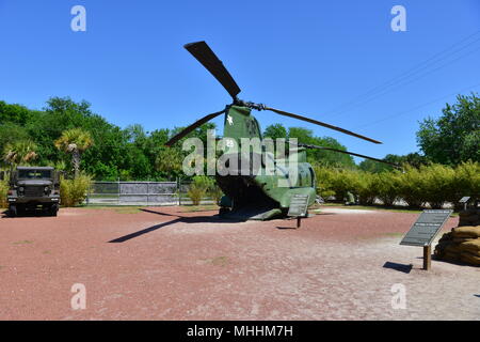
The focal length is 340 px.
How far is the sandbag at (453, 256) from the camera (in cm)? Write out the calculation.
Edge pixels: (444, 255), (460, 258)
Physical span ≈ 31.4 cm
Span in the image = √((460 - 444)² + (258 - 255)²) = 16 px
Distance from the camera = focal length × physical span / span in the image = 340 × 31.4 / 16 = 667.2 cm
